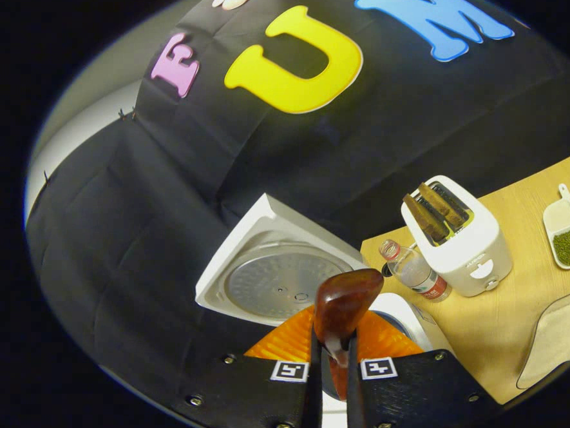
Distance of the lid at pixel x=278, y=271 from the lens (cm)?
23.9

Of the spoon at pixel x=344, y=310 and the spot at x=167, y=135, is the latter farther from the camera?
Yes.

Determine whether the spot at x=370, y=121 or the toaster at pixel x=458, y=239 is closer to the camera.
toaster at pixel x=458, y=239

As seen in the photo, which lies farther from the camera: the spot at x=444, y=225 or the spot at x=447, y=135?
spot at x=447, y=135

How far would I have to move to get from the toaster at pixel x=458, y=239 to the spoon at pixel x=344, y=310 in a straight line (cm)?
24.6

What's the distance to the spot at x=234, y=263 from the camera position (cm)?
23.0

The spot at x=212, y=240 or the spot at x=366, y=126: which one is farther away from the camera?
spot at x=212, y=240

